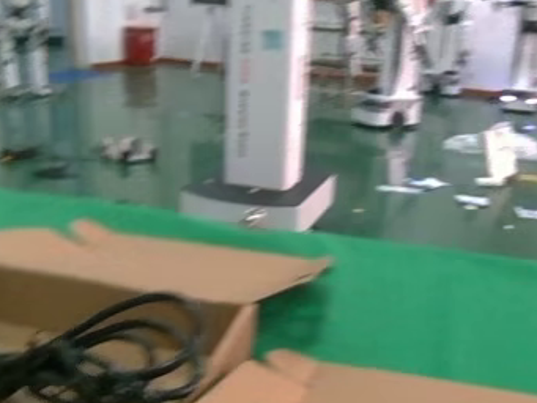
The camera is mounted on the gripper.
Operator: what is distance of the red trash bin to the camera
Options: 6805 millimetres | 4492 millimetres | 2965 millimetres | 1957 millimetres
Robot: 6805 millimetres
